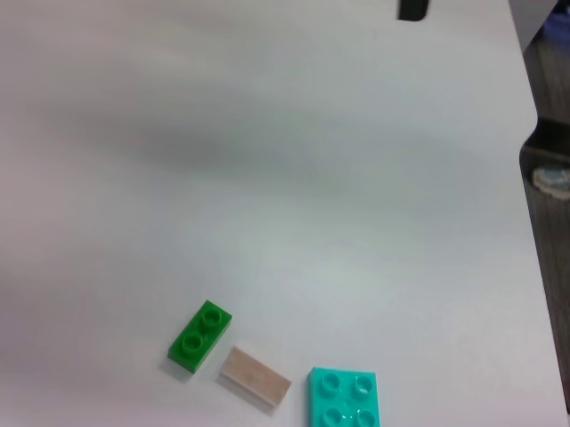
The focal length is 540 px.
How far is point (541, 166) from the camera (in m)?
1.41
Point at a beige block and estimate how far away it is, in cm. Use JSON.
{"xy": [256, 380], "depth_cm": 24.6}
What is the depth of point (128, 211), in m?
0.29
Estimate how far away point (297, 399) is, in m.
0.25
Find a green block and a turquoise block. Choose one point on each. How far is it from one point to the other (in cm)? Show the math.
Green block: at (200, 334), depth ~ 25.3 cm
Turquoise block: at (345, 397), depth ~ 24.9 cm
Offset in the image plane ~ 7.2 cm
Depth offset = 25.3 - 24.9 = 0.4 cm
Straight-line distance = sqrt(offset in the image plane**2 + depth offset**2) = sqrt(7.2**2 + 0.4**2) = 7.2 cm
